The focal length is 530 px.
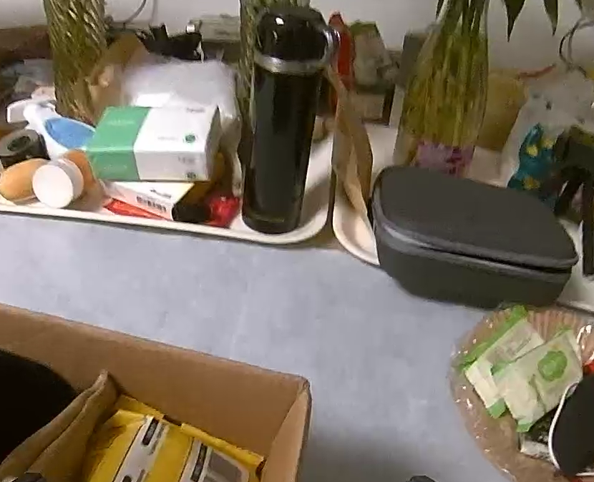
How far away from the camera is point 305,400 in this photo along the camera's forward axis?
0.739ft

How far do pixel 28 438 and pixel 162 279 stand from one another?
1.045 ft

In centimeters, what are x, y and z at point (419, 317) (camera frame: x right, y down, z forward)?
(11.9, 7.1, 51.1)

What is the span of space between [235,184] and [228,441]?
1.236ft

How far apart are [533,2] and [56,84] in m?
0.90

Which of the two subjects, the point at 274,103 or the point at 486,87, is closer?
the point at 274,103

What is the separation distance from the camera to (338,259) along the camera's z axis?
0.56m

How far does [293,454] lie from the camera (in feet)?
0.69

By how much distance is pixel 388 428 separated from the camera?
1.351 feet

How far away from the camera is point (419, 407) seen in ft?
1.41

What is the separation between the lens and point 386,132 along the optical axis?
2.620 ft

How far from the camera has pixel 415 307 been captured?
20.45 inches

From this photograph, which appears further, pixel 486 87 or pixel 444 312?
pixel 486 87

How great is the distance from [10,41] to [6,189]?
0.76 m

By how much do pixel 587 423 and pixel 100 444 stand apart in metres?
0.38

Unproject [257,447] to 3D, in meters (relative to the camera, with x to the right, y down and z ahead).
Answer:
(-0.020, 0.109, 0.270)

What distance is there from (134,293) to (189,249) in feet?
0.26

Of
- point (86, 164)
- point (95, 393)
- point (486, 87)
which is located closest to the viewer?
point (95, 393)

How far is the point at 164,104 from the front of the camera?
60.7 centimetres

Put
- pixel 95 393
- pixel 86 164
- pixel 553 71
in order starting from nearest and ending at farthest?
pixel 95 393
pixel 86 164
pixel 553 71

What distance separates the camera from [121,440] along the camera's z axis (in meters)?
0.22

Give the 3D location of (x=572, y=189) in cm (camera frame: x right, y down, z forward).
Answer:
(35.6, -8.1, 63.3)
